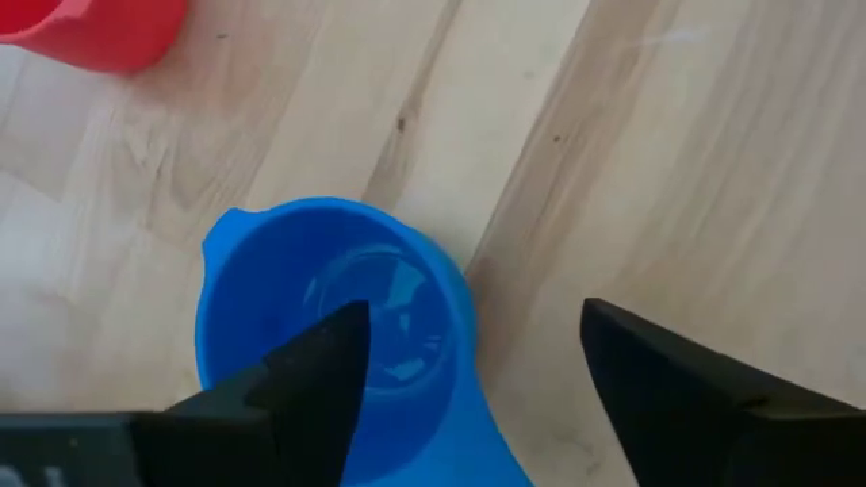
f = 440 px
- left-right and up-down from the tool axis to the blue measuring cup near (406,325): 2.1 centimeters left, then 2.1 centimeters down.
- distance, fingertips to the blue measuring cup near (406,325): 4.7 centimeters.
